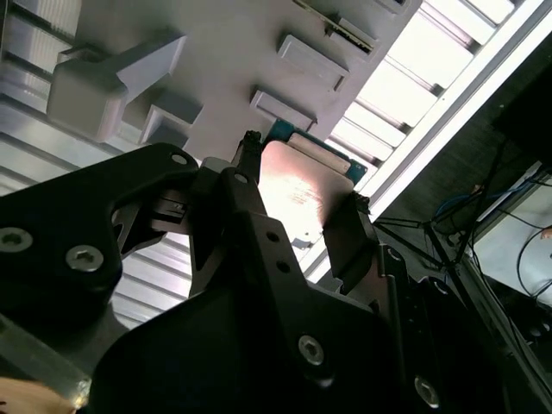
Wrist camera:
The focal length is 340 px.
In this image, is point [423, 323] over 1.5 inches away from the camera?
yes
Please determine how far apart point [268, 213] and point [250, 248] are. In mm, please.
72 millimeters
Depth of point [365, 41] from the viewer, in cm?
24.3 centimeters
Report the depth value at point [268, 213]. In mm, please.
152 millimeters
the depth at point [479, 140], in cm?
121.1 centimeters
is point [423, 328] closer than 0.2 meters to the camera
yes
